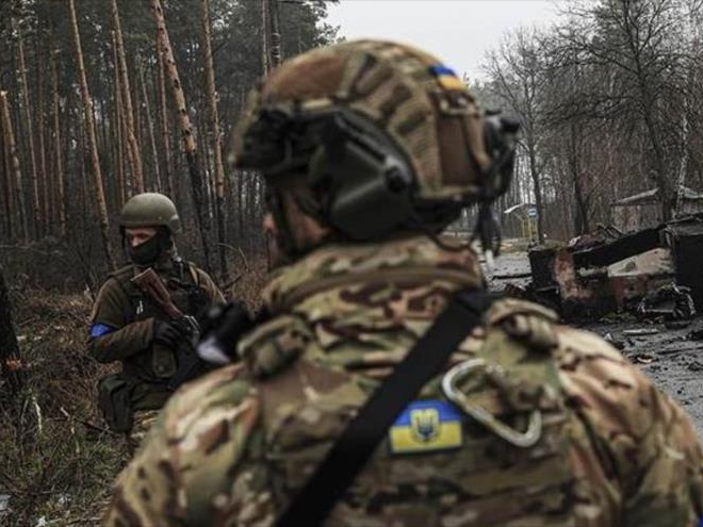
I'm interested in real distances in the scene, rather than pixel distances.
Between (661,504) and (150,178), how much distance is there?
42.5 meters

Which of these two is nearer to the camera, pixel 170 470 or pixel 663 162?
pixel 170 470

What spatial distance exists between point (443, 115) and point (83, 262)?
18949mm

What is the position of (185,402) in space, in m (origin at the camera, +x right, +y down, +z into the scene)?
(-0.25, 0.21, 1.35)

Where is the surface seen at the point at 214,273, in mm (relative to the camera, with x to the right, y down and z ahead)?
(-2667, 187, 17618)

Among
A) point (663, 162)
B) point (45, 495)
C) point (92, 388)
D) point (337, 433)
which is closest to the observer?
point (337, 433)

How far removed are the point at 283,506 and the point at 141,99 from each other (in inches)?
1585

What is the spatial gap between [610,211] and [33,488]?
36.6m

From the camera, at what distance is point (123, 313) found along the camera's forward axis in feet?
16.6

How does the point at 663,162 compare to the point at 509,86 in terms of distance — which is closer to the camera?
the point at 663,162

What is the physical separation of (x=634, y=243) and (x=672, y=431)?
1668 cm

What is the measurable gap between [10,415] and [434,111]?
7452 mm

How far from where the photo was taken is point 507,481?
128cm

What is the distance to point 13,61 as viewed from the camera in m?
32.3

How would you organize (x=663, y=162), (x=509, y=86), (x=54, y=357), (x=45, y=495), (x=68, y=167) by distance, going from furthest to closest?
(x=509, y=86)
(x=68, y=167)
(x=663, y=162)
(x=54, y=357)
(x=45, y=495)

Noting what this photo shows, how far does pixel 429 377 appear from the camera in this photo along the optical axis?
1.26 metres

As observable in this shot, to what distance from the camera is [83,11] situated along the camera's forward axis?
3211cm

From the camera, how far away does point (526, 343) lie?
133 cm

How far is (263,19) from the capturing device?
3021cm

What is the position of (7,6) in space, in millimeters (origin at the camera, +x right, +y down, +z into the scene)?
(-5032, -3764, 13345)

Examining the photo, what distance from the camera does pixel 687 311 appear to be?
17207 mm

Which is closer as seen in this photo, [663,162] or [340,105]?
[340,105]

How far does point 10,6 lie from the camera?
1349 cm
